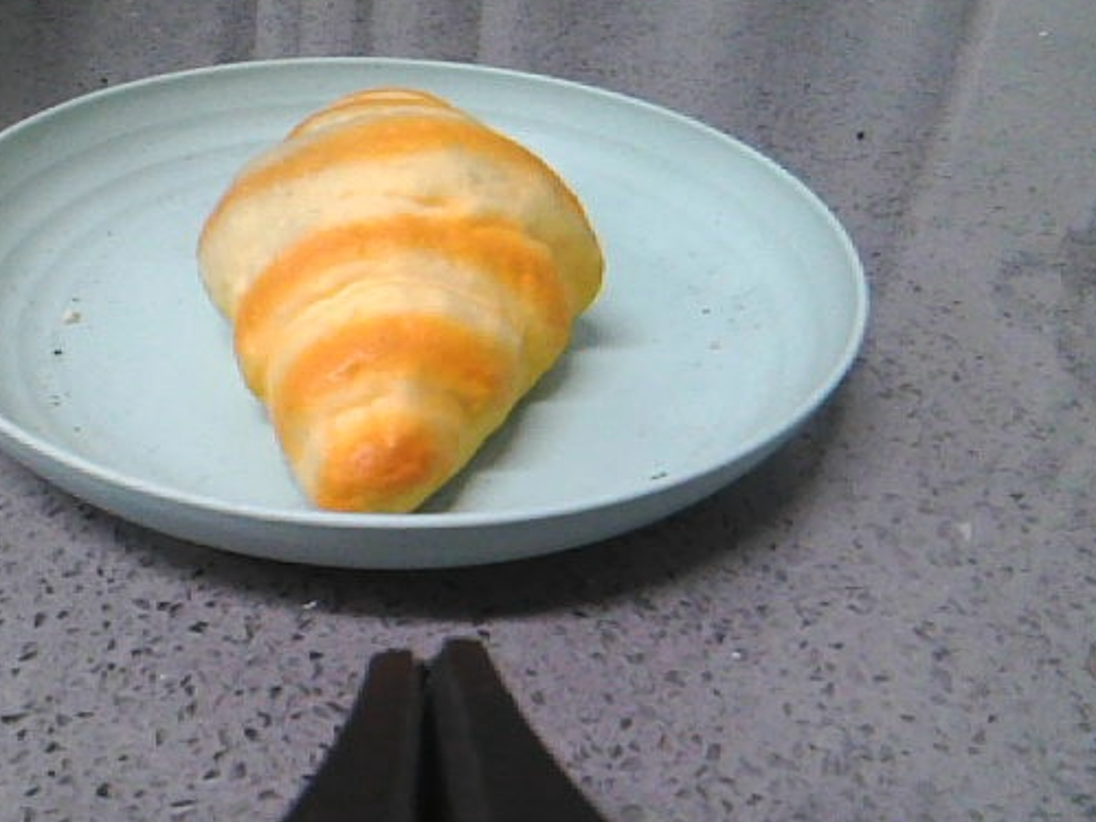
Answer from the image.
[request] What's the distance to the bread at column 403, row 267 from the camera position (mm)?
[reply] Close to 205 mm.
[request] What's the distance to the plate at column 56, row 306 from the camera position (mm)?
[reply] Close to 248 mm.
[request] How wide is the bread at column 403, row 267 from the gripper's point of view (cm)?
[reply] About 7.6 cm.
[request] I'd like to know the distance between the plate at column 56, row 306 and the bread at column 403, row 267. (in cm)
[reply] Roughly 9.2 cm.
